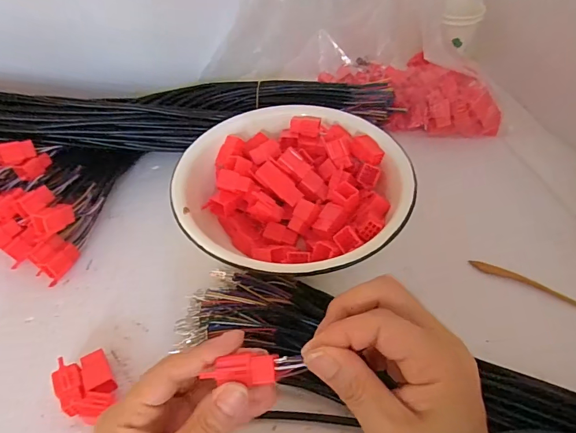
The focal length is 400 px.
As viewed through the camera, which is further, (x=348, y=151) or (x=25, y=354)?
(x=348, y=151)

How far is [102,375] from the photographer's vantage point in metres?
0.298

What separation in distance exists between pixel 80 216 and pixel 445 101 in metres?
0.422

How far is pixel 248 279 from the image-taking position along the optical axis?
0.336 metres

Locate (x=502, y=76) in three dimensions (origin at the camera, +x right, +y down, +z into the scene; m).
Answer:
(0.342, -0.223, 0.643)

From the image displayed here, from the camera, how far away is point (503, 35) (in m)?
0.614

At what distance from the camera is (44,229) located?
0.357 m

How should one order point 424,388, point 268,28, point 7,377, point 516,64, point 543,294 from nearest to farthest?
point 424,388
point 7,377
point 543,294
point 268,28
point 516,64

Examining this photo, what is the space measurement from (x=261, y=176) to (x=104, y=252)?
6.78 inches

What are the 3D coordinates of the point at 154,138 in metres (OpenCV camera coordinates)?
(-0.159, -0.094, 0.483)

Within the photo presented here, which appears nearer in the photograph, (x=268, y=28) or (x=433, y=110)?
(x=433, y=110)

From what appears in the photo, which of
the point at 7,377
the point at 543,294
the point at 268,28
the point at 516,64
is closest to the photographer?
the point at 7,377

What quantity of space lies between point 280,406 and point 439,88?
1.325 ft

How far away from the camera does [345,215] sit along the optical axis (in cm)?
37.1

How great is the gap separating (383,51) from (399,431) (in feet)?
1.445

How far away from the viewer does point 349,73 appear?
539mm

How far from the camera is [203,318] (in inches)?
11.87

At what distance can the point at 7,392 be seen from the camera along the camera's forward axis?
1.006 feet

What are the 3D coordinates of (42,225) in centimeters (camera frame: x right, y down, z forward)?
(-21.6, 0.8, 35.6)

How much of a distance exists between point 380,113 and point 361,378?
0.365 m

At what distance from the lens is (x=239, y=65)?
569mm

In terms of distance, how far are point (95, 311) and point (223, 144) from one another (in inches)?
7.81

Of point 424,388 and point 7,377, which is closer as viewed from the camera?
point 424,388
